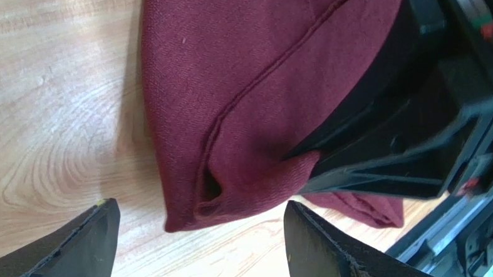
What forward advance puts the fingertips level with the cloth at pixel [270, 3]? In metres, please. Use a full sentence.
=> Ignoring sideways offset, the cloth at pixel [270, 3] is ahead of the fingertips along the gripper's pointing direction by 0.139 m.
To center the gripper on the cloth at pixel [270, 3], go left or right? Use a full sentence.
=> For alignment with the cloth at pixel [270, 3], the direction of travel is right.
